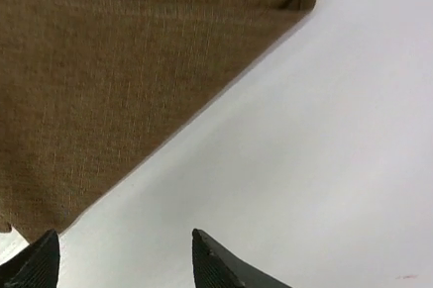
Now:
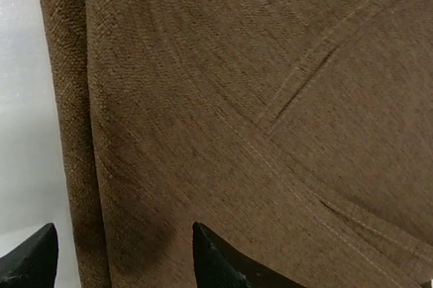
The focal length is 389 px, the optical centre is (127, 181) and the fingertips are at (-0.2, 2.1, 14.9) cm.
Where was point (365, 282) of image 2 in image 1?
[193, 39]
